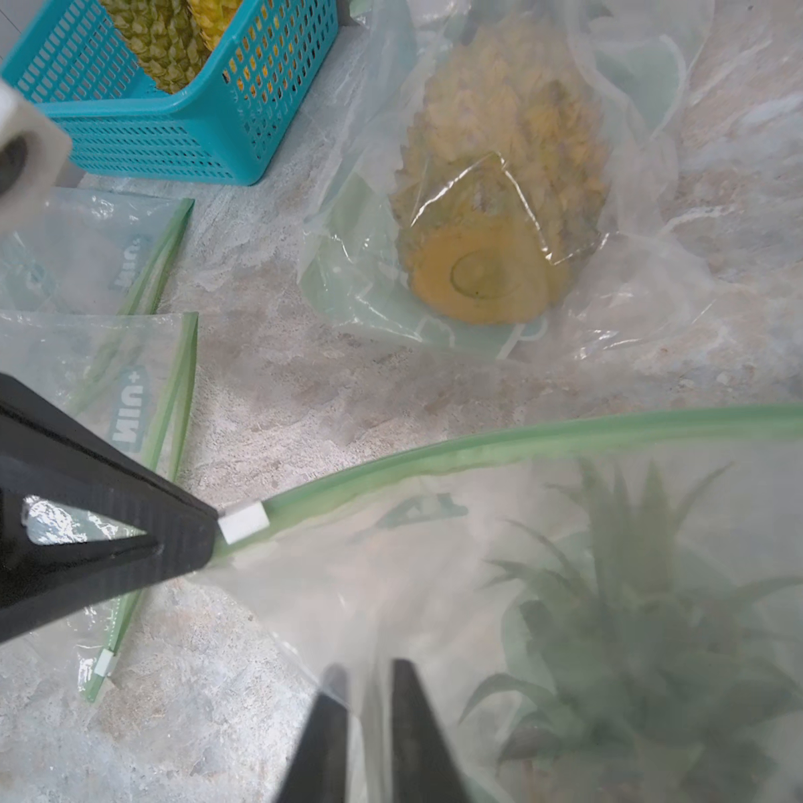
In which vertical direction within the image would the gripper move away from the teal basket at column 207, row 132?
=> down
Toward which side of the image, left or right, must the teal basket at column 207, row 132 move to be horizontally centred?
=> right
would the gripper's fingertips end up short of the teal basket at column 207, row 132 after going 50 cm forward?
=> no
